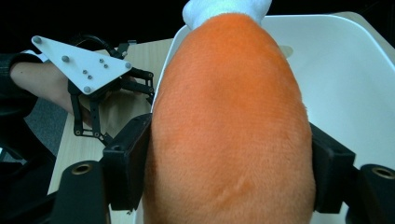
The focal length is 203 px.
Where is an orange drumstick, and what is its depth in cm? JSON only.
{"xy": [228, 121], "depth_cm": 6.5}
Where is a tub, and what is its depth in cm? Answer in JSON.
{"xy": [344, 79], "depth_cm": 22.3}
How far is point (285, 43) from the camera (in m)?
0.242
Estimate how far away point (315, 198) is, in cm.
7.2
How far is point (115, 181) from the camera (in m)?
0.066
